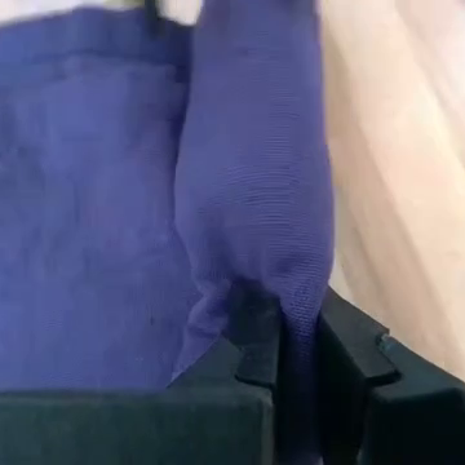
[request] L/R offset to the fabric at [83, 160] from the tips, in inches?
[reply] 2.6 left
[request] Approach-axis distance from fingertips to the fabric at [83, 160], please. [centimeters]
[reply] 4.0
